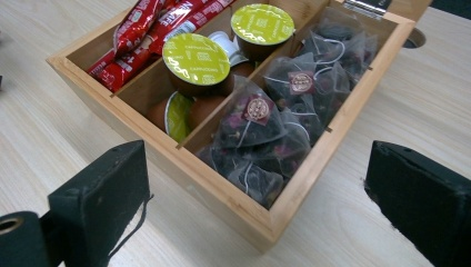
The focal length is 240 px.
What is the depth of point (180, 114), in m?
0.20
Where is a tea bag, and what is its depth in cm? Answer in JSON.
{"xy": [250, 125], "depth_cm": 17.3}
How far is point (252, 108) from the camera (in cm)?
17.3
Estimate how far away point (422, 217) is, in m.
0.07
